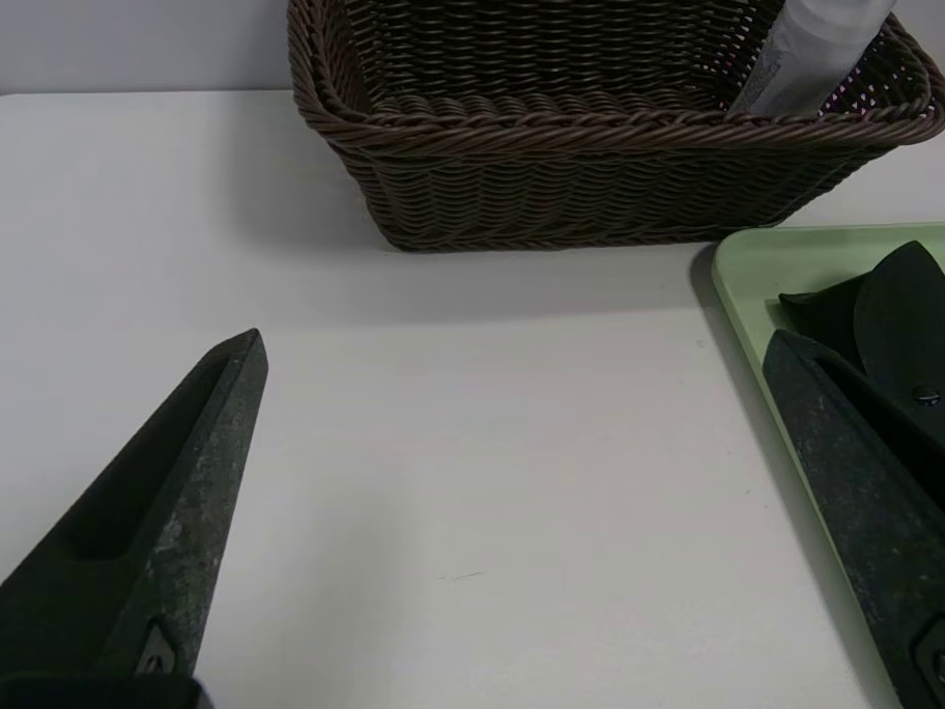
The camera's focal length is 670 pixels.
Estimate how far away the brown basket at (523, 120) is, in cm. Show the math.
Real size ≈ 27.1 cm
Edges: (310, 125), (944, 125)
Apparent size = 944 − 310 = 634 px
Distance from the camera = focal length × real size ÷ apparent size = 670 × 27.1 ÷ 634 = 28.6 cm
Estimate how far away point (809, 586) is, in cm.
26.5
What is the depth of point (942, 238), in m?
0.379
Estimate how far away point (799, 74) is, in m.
0.321
